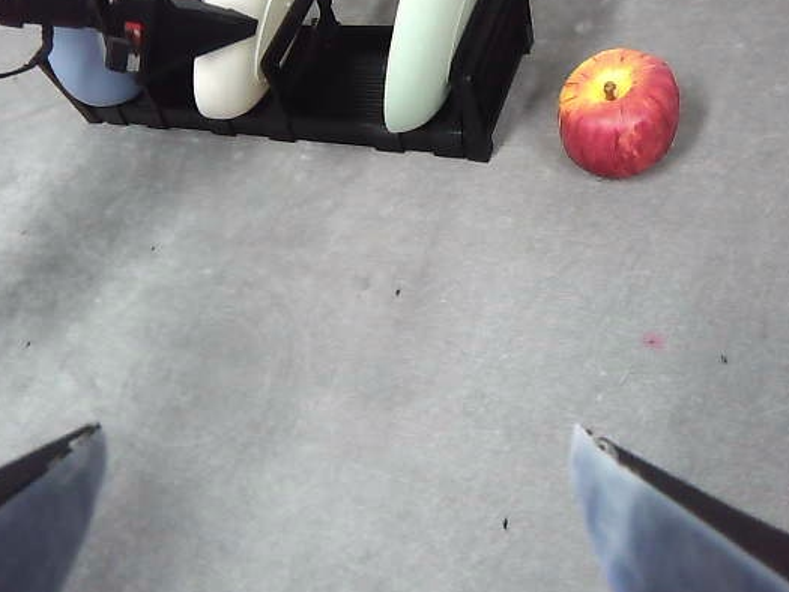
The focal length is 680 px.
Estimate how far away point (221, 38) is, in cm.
43.5
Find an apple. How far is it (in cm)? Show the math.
Pixel: (621, 95)
Edges: (619, 48), (619, 178)
Apparent span = 178 - 48 = 130 px
Actual span ≈ 7.6 cm
Depth = focal length × actual span / apparent span = 680 × 7.6 / 130 = 39.8 cm
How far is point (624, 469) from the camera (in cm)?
11.4
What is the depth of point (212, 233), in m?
0.53
